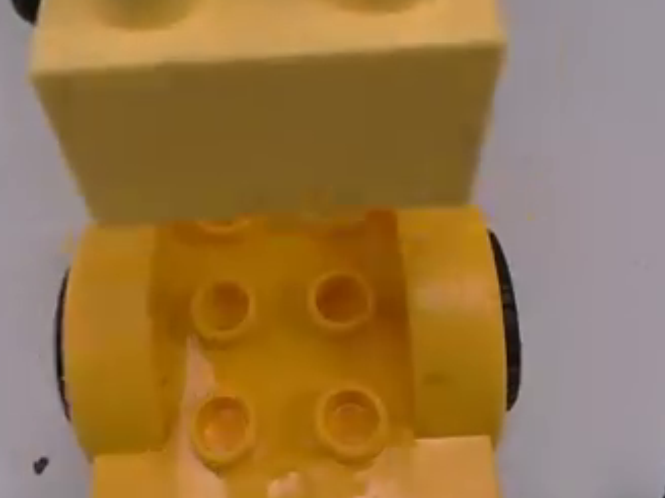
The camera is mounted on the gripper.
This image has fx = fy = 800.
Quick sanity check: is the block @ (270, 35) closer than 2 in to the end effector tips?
Nope.

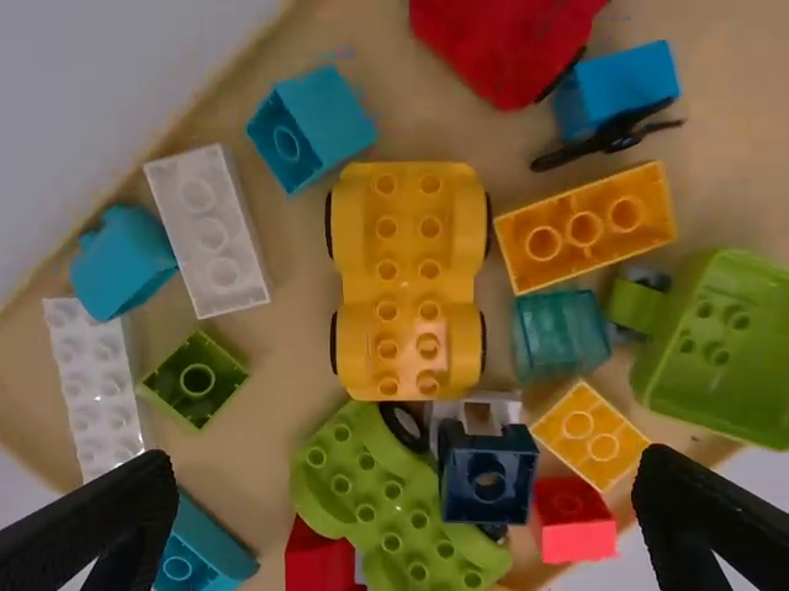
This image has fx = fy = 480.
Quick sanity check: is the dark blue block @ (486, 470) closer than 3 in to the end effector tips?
Nope.

